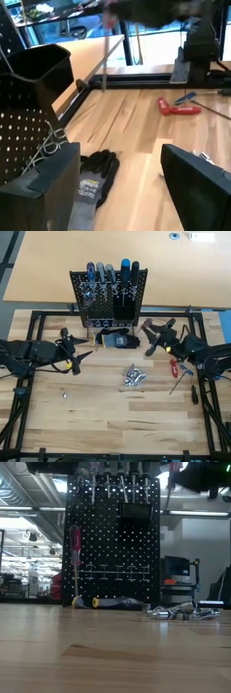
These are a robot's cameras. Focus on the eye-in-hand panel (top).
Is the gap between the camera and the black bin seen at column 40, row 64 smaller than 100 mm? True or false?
false
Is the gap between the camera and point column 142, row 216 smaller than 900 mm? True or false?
true
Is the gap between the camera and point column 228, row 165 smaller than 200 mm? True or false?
false
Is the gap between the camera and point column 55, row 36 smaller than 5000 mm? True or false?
true
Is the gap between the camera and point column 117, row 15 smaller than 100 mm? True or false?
false
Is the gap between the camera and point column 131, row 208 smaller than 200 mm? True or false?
false
